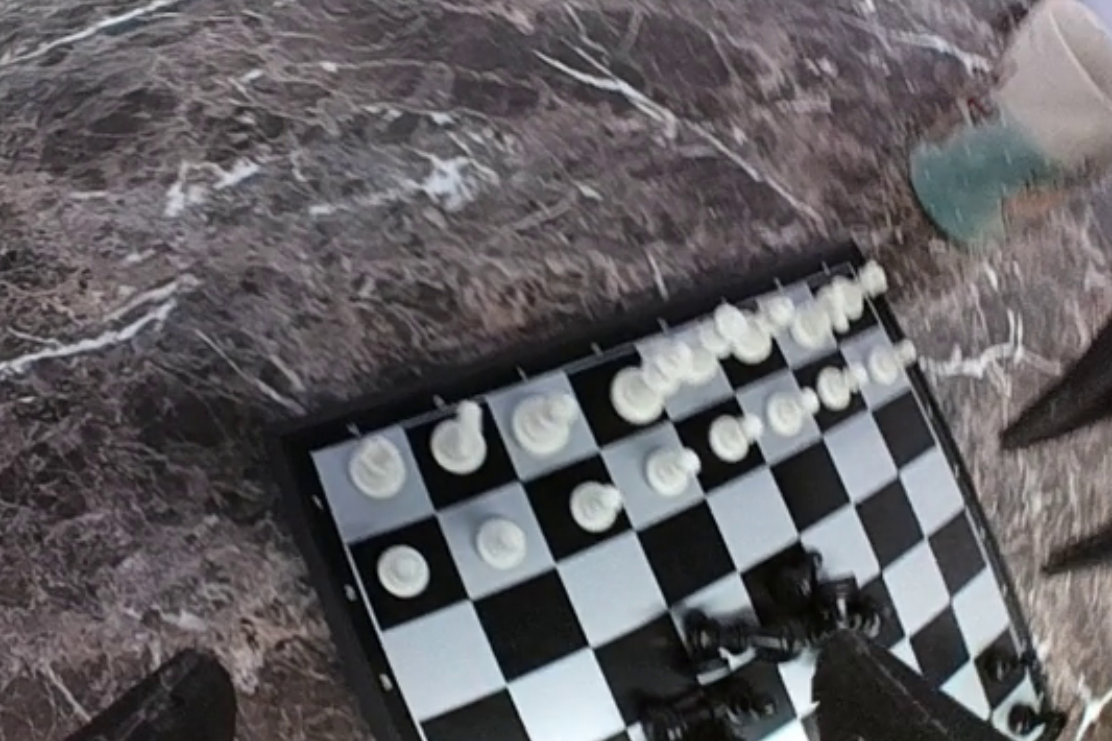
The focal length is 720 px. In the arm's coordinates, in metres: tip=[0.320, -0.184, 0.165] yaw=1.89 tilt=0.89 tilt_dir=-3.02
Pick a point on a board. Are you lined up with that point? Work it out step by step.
Board: pixel (501, 685)
Spot straight below the gripper: (427, 660)
Error right in the image ≈ 0.024 m
Error up in the image ≈ -0.009 m
Image right, in the arm's axes = (cos(yaw), sin(yaw)) = (cos(1.89), sin(1.89)) = (-0.314, 0.949)
Image up, in the arm's axes = (-sin(yaw), cos(yaw)) = (-0.949, -0.314)
Move = error right × image right + error up × image up = 0.024 × (-0.314, 0.949) + (-0.009) × (-0.949, -0.314) = (0.001, 0.026) m
New position = tip + move = (0.320, -0.184) + (0.001, 0.026) = (0.321, -0.158) m
Distance to move = √(0.001² + 0.026²) = 0.026 m
Lined up (within 0.02 m)? 0.026 ≥ 0.02, so no
